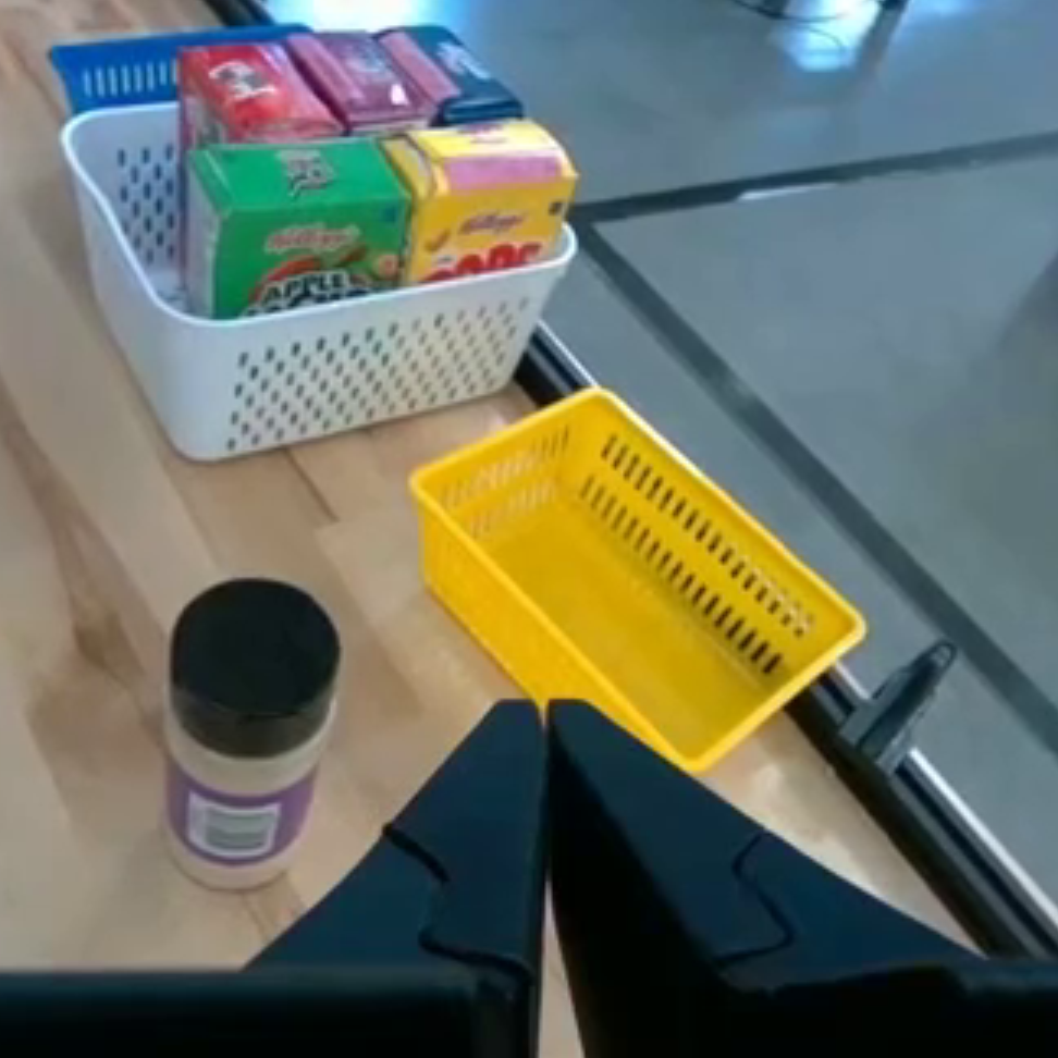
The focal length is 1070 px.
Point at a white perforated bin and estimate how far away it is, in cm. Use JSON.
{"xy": [279, 380], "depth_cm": 42.5}
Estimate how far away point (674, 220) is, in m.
2.288
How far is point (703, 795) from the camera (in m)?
0.083
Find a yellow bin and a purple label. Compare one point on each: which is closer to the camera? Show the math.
Yellow bin: pixel (648, 612), depth ≈ 45.5 cm
Purple label: pixel (233, 827), depth ≈ 31.8 cm
Depths: 31.8 < 45.5
Closer: purple label
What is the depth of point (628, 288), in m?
2.092
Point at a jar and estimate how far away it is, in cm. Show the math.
Position in the image: (256, 641)
Edges: (164, 726), (323, 740)
Apparent span = √((323 - 164)² + (740 - 726)²) = 160 px
Actual span ≈ 4.3 cm
Distance = focal length · actual span / apparent span = 1070 · 4.3 / 160 = 28.8 cm
